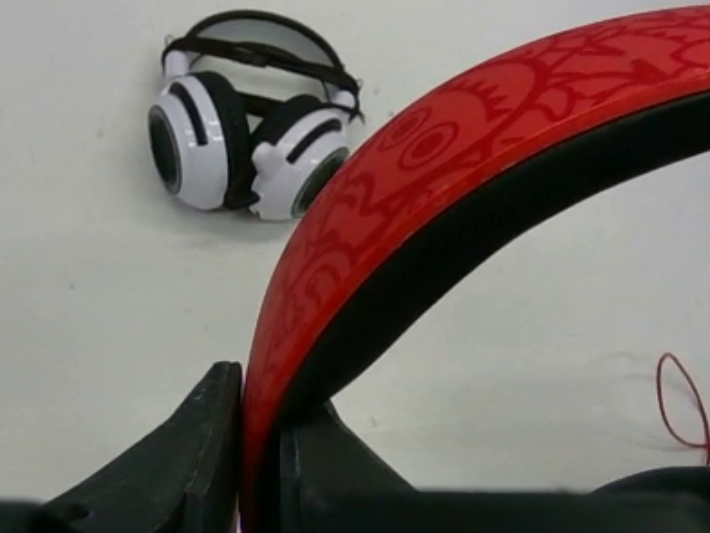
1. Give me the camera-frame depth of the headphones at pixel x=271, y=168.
Maybe 19.2 in.
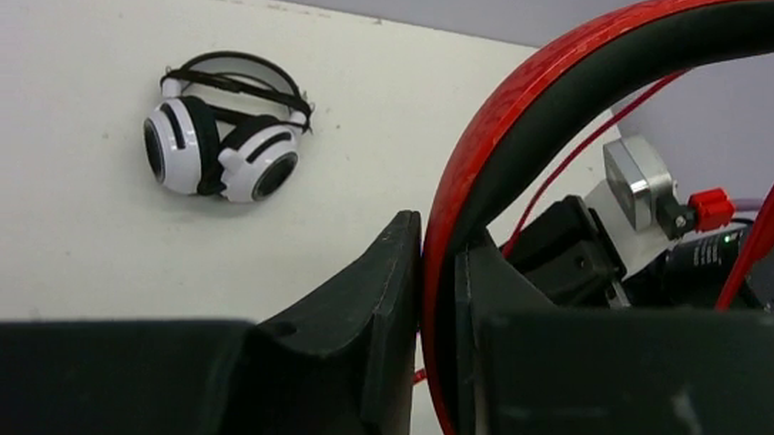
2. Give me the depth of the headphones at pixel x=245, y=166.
Maybe 21.6 in.
